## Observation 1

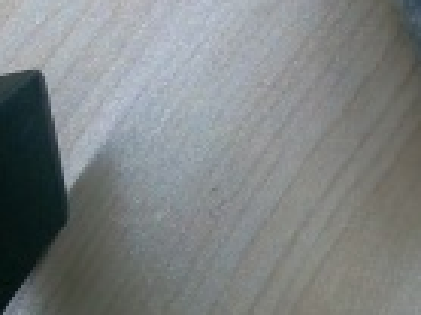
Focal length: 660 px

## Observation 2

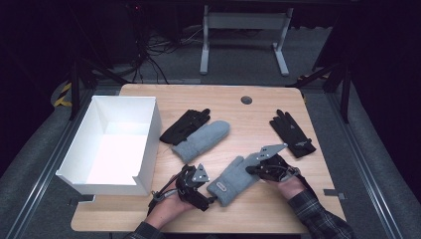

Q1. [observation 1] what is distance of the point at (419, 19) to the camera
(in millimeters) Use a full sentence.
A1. The point at (419, 19) lies at roughly 86 mm from the camera.

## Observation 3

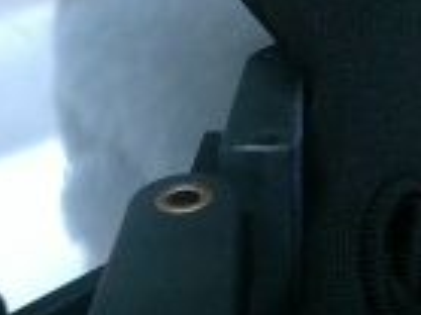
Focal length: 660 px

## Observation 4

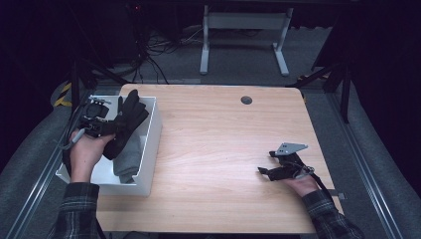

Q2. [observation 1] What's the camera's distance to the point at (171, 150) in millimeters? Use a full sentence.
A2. The depth of the point at (171, 150) is 103 mm.

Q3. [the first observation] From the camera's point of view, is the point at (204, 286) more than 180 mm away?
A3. no

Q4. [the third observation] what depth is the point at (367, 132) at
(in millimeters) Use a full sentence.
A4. The camera is separated from the point at (367, 132) by 90 mm.

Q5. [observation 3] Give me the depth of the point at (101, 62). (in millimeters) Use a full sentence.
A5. The distance from the camera to the point at (101, 62) is 265 mm.

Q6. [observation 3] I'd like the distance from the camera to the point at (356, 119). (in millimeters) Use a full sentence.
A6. The point at (356, 119) lies at roughly 91 mm from the camera.

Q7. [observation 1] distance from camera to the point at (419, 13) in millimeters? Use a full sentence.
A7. From where the picture was taken, the point at (419, 13) is about 86 mm away.

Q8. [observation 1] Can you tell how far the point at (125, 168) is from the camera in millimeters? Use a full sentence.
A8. The camera sees the point at (125, 168) at a depth of 103 mm.

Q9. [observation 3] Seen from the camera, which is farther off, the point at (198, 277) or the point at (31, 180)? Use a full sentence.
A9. Comparing the point at (198, 277) with the point at (31, 180), the object at greater depth is the point at (31, 180).

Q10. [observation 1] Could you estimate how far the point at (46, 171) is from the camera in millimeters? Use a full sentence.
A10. The point at (46, 171) has a depth from the camera of 86 mm.

